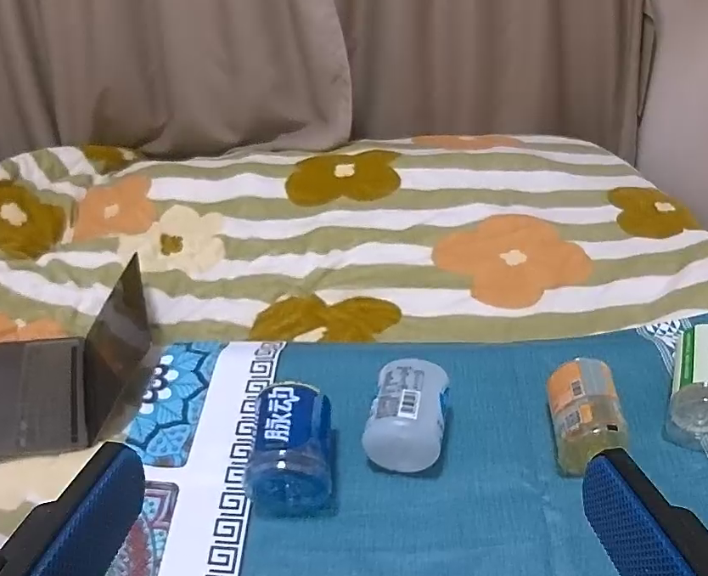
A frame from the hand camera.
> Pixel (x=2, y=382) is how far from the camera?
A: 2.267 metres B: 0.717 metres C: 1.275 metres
B
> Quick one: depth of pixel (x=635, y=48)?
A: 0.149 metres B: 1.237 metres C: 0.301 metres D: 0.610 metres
B
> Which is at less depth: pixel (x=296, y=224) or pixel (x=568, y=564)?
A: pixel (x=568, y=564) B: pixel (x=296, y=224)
A
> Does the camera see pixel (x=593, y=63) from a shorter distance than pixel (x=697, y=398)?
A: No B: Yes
A
